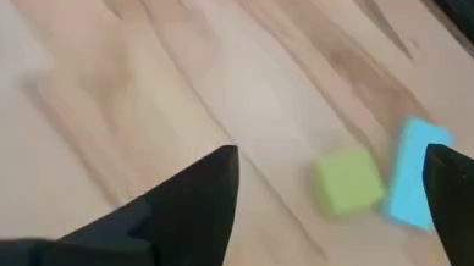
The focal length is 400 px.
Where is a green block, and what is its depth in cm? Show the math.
Location: (348, 184)
Edges: (317, 192), (377, 172)
Apparent size = √((377 - 317)² + (192 - 172)²) = 63 px
True size ≈ 3.6 cm
Depth = focal length · true size / apparent size = 400 · 3.6 / 63 = 22.9 cm
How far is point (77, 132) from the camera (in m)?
0.217
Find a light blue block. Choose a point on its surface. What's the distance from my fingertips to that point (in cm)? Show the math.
Where the fingertips would meet: pixel (333, 163), depth ≈ 10.9 cm
Light blue block: pixel (406, 208), depth ≈ 22.3 cm
Ahead = object depth - fingertip depth = 22.3 - 10.9 = 11.4 cm
Right of the fingertips ≈ 5.2 cm
Down from the fingertips ≈ 4.5 cm
Straight-line distance = √(ahead² + right² + down²) = √(11.4² + 5.2² + 4.5²) = 13.3 cm
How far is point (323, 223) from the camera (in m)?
0.227
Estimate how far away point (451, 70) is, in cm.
27.3
